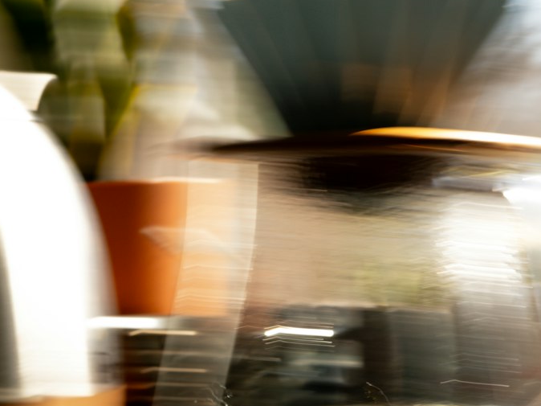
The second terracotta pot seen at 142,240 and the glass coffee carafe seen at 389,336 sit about 23.7cm from each other.
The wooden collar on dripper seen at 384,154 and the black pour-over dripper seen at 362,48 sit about 7.2cm from each other.
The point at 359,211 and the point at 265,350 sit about 5.9cm from each other.
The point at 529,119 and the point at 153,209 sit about 18.1cm from each other.
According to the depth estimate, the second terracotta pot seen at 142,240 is 82.3cm from the camera.
